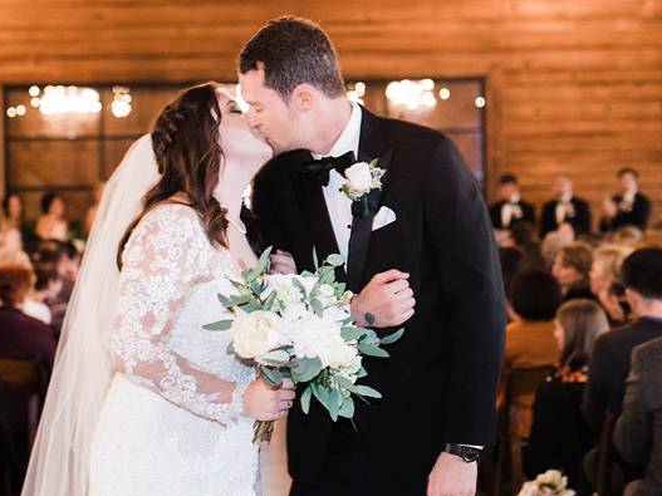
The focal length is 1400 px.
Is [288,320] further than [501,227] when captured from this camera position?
No

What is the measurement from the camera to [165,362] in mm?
3126

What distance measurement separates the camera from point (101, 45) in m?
15.9

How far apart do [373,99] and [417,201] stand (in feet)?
44.0

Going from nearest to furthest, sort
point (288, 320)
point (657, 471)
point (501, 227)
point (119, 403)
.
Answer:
point (288, 320) → point (119, 403) → point (657, 471) → point (501, 227)

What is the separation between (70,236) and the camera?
47.4 feet

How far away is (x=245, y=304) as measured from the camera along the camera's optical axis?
2.76 metres

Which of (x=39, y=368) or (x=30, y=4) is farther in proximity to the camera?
(x=30, y=4)

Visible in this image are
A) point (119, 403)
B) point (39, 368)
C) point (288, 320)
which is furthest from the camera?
point (39, 368)

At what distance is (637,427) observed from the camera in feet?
15.2

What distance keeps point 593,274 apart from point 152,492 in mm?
4650

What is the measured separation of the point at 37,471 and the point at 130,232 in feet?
3.07

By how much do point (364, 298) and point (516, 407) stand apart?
4059 mm

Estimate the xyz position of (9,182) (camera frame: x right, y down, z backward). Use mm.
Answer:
(-3714, -755, -16027)

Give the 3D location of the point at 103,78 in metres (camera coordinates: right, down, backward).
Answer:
(-2.59, -1.93, -15.87)

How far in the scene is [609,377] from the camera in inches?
204

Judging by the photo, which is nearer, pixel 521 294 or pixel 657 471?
pixel 657 471

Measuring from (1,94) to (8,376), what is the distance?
32.6 ft

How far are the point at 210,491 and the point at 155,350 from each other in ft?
1.27

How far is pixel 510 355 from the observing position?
682 cm

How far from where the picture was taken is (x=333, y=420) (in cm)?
276

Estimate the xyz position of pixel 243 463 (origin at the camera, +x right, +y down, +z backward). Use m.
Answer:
(-0.21, 0.51, -3.30)

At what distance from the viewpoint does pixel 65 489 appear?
3767 mm
